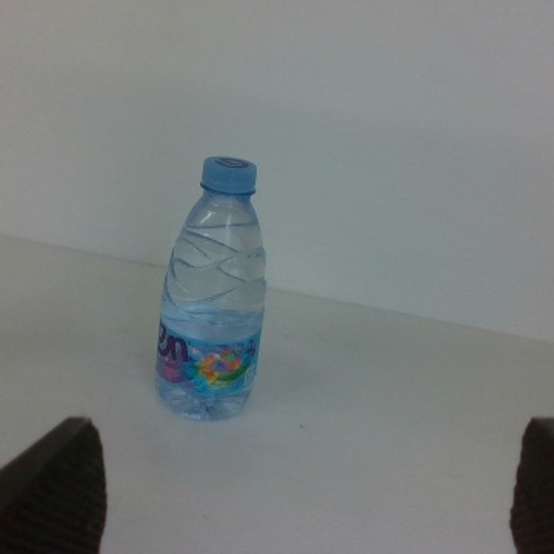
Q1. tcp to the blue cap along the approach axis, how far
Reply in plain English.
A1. 302 mm.

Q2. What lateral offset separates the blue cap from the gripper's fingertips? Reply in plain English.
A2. Just about 37 mm to the left.

